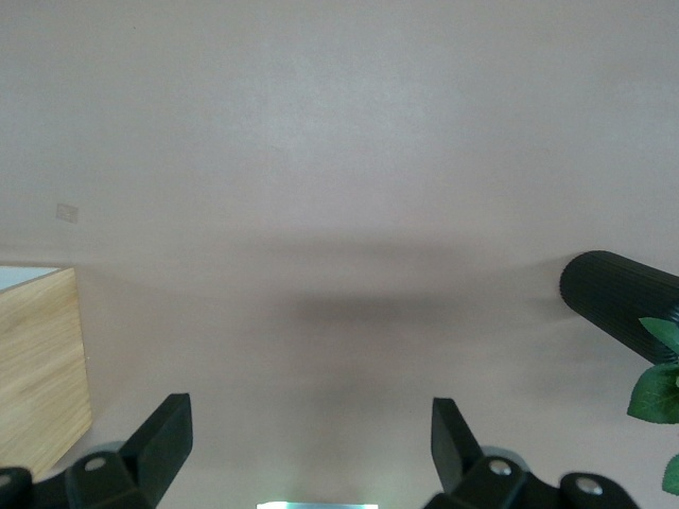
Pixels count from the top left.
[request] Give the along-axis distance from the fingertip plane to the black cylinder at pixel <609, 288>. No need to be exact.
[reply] 12 inches
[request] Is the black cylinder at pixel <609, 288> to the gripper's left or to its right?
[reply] Right
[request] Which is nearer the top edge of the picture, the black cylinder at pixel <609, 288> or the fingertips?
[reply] The black cylinder at pixel <609, 288>
